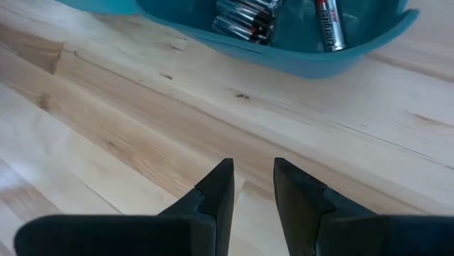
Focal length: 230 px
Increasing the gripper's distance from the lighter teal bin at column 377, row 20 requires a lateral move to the left.
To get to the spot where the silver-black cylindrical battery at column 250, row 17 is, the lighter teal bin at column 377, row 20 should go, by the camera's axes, 77 millimetres left, 15 millimetres up and 28 millimetres forward.
